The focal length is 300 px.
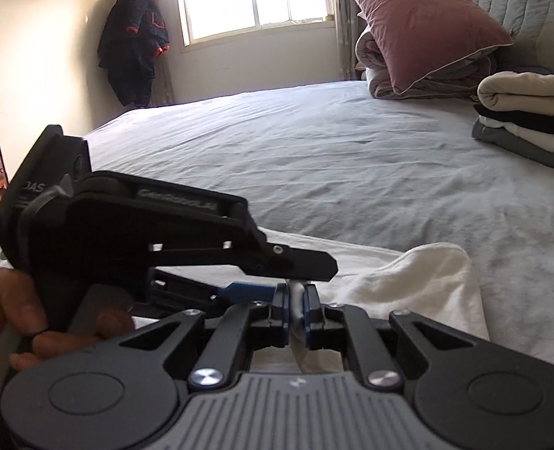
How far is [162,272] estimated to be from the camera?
18.3cm

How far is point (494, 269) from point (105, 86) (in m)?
2.92

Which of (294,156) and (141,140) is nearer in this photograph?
(294,156)

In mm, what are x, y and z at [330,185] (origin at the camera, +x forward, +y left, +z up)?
(386, -69, 52)

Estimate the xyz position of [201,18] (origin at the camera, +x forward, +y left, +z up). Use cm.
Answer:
(229.1, 74.9, 193.3)

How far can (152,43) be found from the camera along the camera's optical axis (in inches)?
82.12

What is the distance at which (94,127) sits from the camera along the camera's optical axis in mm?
2100

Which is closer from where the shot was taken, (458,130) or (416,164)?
(416,164)

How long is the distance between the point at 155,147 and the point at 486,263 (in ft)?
2.58

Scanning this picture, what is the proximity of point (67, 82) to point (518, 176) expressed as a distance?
2664 millimetres

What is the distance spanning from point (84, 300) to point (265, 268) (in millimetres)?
93

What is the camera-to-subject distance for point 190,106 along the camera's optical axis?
1497 mm

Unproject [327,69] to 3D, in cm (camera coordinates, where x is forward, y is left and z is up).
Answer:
(233.0, -41.8, 133.7)

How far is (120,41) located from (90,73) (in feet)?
1.24

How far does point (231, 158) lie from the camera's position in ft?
1.81

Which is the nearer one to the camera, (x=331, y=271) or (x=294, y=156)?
(x=331, y=271)

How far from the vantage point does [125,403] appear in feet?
0.15

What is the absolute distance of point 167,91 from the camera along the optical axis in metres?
2.56

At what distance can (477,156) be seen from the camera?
0.41 meters

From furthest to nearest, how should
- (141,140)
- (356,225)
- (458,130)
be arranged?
1. (141,140)
2. (458,130)
3. (356,225)

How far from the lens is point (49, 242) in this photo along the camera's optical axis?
0.11 meters

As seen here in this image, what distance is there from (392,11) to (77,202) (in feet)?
3.28

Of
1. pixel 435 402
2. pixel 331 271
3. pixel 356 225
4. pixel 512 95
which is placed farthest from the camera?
pixel 512 95
